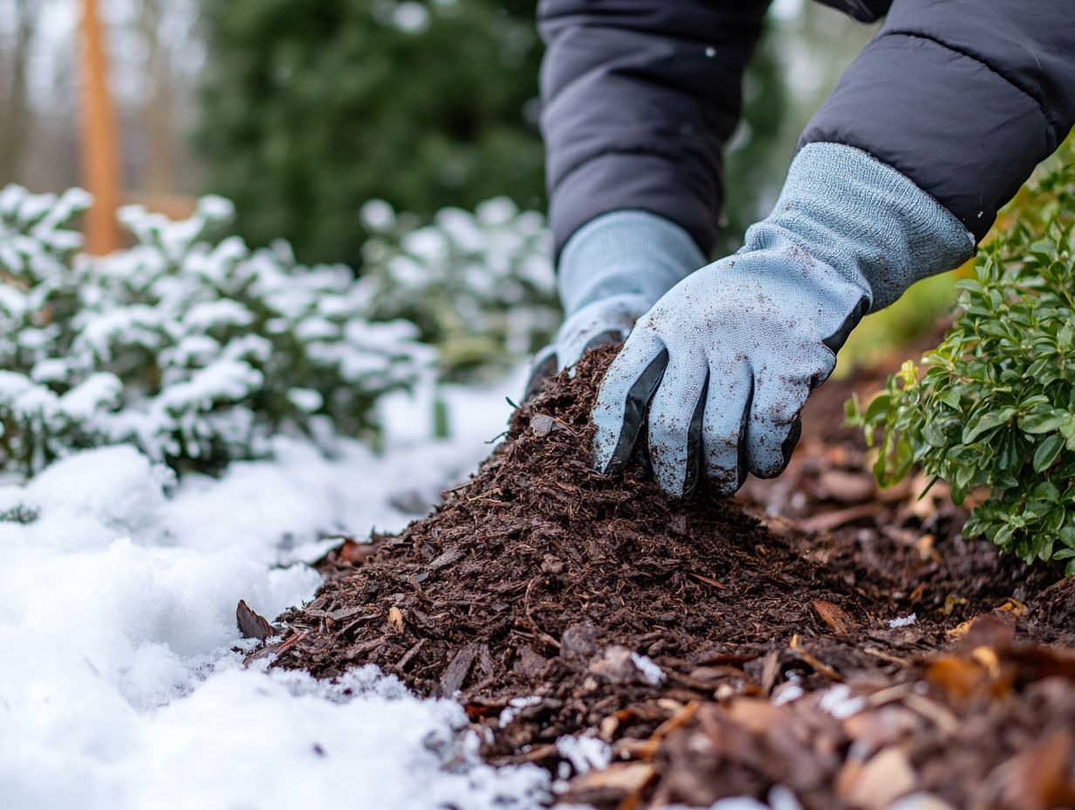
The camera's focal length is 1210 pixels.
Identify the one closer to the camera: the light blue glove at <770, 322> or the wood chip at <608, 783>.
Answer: The wood chip
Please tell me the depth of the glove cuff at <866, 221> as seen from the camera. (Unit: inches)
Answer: 24.1 inches
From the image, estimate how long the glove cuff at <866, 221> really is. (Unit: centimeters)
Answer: 9.7 centimeters
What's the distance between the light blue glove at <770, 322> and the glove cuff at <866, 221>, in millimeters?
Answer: 73 millimeters
